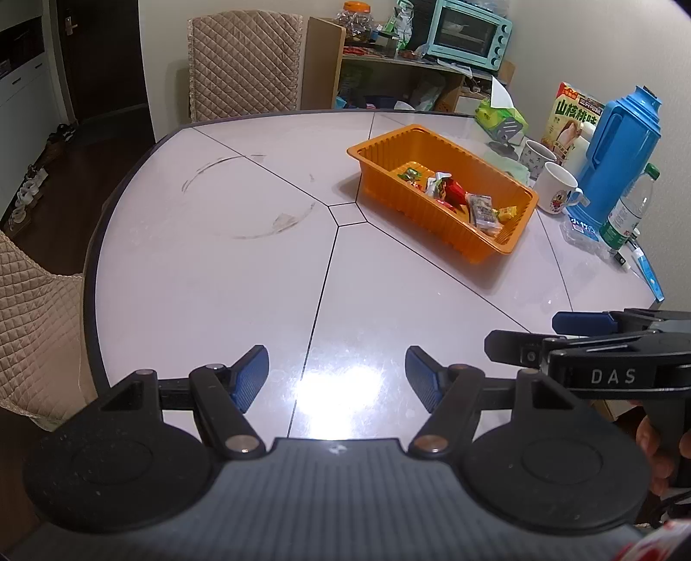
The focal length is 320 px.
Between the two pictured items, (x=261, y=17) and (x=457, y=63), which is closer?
(x=261, y=17)

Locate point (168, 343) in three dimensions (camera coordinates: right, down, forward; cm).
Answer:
(-18.1, 7.5, 30.7)

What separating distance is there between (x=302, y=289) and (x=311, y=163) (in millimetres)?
272

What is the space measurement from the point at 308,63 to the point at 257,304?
1318 millimetres

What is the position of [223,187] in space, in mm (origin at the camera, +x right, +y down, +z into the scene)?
(-180, -135, 475)

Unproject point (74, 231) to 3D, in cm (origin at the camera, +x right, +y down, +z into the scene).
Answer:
(-142.6, -22.9, 130.8)

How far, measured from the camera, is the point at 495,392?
85 mm

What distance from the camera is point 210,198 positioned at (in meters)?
0.456

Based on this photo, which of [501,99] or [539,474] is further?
[501,99]

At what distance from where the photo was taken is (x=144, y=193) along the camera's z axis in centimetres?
45.1

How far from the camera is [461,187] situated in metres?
0.501

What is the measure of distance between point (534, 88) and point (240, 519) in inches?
66.07

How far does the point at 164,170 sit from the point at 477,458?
1.962 feet

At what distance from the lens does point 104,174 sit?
63.30 inches

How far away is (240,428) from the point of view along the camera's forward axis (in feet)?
0.213

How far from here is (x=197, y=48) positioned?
34.70 inches

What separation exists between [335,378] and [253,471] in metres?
0.269

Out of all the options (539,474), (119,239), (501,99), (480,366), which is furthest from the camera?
(501,99)

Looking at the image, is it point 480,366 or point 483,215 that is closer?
point 480,366

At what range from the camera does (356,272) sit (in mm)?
400

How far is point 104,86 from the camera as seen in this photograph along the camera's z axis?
1907mm

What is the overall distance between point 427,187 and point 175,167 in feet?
1.464

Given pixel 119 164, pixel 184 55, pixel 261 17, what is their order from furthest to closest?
pixel 119 164 → pixel 184 55 → pixel 261 17
